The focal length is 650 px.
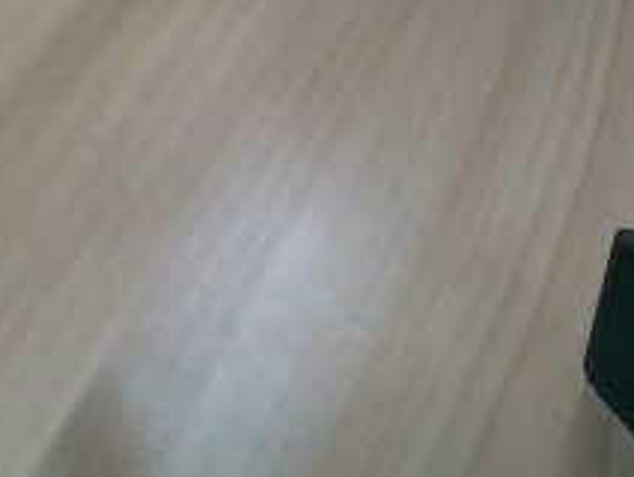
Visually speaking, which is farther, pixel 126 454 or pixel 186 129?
pixel 186 129

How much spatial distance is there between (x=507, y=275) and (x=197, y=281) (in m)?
0.060

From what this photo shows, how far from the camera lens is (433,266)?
5.08 inches

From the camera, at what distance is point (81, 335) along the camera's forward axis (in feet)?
0.402

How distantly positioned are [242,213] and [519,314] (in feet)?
0.187

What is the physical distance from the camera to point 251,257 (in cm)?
13.0

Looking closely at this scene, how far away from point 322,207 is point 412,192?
1.8 centimetres

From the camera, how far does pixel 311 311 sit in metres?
0.125

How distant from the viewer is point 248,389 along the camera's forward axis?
11.8 cm

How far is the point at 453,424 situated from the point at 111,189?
0.084 meters

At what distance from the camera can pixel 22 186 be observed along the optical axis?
0.138 metres

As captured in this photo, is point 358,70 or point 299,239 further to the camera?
point 358,70

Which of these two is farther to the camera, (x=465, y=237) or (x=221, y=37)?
(x=221, y=37)

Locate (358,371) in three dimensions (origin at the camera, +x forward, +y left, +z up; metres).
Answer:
(0.120, -0.007, -0.024)

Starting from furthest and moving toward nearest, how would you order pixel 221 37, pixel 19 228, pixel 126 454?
pixel 221 37
pixel 19 228
pixel 126 454

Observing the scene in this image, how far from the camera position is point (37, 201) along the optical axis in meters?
0.136

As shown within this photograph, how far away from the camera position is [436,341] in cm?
12.3

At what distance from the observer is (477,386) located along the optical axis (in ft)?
0.390

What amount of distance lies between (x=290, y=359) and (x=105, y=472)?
0.129 feet

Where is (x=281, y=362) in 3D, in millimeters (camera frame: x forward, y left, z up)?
(120, 7, -23)

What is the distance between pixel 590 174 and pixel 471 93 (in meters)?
0.030

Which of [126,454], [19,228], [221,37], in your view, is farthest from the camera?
[221,37]

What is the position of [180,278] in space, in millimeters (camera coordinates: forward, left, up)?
(128, 28, -8)
